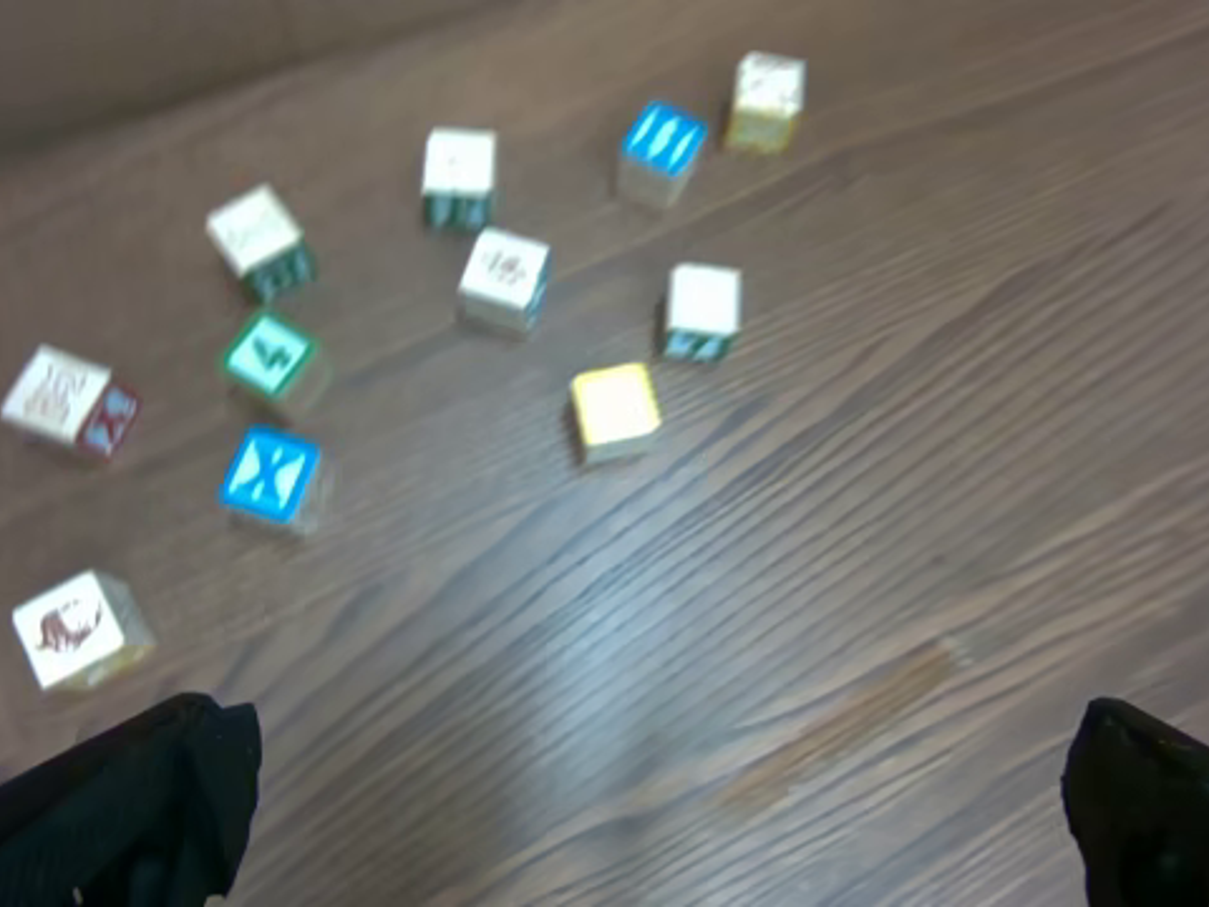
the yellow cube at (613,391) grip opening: 3.4 cm
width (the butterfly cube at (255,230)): 3.2 cm
